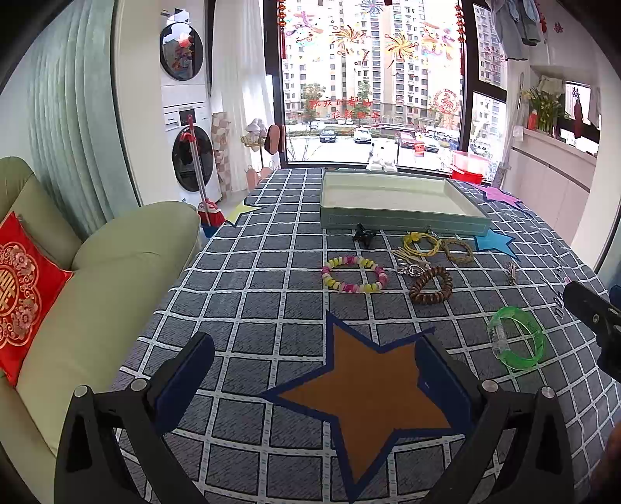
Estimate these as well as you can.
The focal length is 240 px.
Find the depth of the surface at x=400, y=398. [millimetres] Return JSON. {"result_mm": 153}
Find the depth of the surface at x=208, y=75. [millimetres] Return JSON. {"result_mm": 1529}
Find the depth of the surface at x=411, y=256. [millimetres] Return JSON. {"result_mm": 296}
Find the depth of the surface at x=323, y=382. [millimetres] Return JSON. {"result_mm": 169}
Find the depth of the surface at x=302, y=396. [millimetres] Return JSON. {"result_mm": 160}
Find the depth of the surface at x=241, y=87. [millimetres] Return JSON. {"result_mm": 1568}
